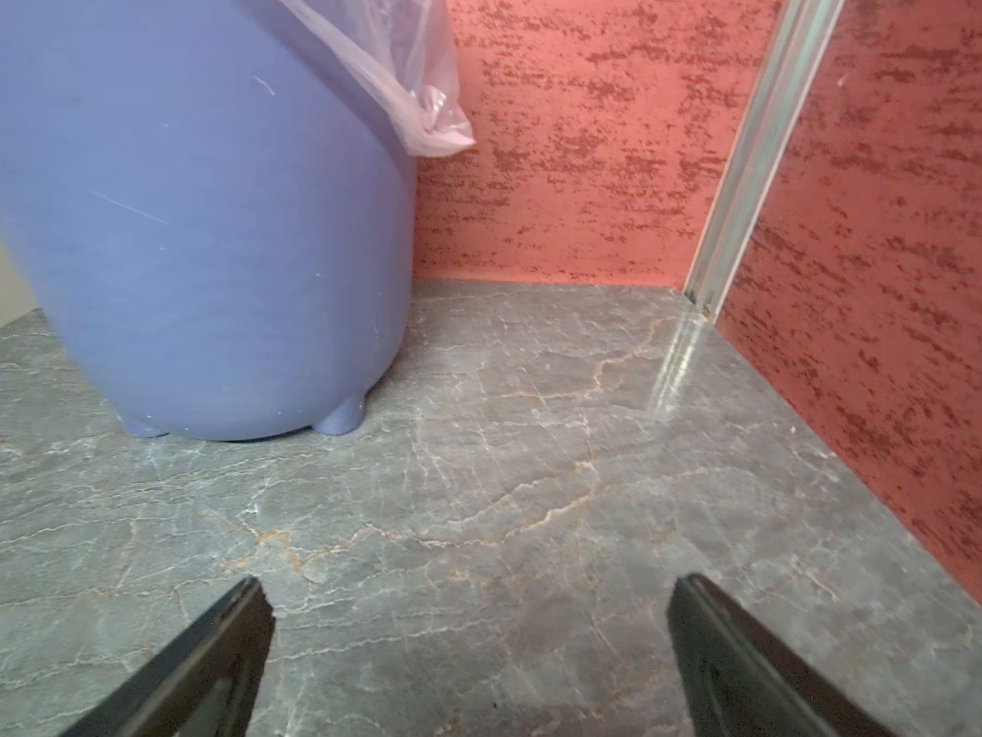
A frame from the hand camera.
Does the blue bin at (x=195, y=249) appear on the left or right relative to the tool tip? left
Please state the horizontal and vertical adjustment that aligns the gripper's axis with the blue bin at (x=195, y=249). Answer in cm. left 11.2 cm, then up 4.8 cm
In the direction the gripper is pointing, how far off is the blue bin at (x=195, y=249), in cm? 11.2 cm
